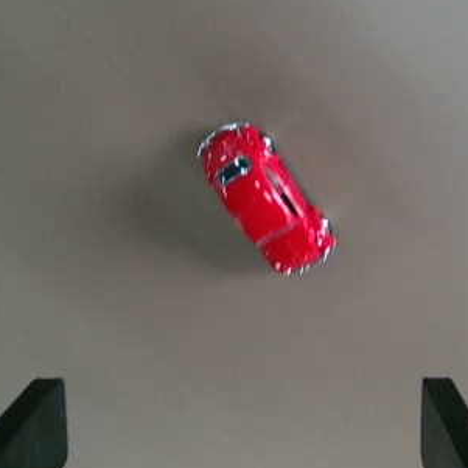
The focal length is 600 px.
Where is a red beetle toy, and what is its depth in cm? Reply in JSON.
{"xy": [266, 198], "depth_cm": 35.8}
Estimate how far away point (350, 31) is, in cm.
35.7
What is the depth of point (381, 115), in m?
0.374
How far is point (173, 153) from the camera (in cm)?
39.4
